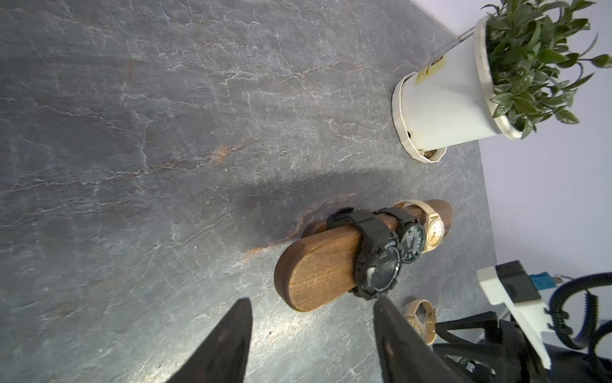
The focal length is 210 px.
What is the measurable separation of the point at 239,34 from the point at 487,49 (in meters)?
0.309

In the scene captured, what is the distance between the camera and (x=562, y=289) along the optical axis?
20.5 cm

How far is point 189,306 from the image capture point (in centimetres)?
18.7

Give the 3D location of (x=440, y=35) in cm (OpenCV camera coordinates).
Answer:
(34.0, -37.2, 55.5)

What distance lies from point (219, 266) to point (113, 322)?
79 millimetres

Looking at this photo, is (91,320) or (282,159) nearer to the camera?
(91,320)

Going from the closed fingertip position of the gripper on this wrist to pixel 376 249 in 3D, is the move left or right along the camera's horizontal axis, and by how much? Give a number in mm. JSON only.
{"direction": "right", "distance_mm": 55}

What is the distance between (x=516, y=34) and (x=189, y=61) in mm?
361

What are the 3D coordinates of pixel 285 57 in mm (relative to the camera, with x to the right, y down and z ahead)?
(-30, -157, 276)

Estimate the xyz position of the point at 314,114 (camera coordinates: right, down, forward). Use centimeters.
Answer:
(0.9, -9.5, 29.0)

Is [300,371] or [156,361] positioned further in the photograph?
[300,371]

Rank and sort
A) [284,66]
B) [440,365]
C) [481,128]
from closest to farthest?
[440,365], [284,66], [481,128]

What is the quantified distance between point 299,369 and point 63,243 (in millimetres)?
235

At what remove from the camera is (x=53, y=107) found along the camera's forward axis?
6.20 inches

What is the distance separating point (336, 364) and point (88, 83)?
14.10 inches

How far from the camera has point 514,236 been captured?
1.847 feet

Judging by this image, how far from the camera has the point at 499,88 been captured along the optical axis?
254 mm

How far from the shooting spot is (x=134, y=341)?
165 mm

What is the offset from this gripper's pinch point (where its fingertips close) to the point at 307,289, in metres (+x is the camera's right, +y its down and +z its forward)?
(-0.001, 0.019, 0.064)

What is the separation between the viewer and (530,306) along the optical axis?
0.211 m

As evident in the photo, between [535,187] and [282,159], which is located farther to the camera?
[535,187]

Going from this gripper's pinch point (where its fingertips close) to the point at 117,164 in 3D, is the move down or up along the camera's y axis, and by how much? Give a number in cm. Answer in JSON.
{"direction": "up", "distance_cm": 6.9}

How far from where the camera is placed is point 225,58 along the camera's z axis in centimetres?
23.2

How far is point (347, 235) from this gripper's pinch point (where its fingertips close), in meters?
0.093

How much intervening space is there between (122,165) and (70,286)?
0.285ft

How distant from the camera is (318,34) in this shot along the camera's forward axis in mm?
313

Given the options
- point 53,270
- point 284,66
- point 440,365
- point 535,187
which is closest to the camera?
point 440,365
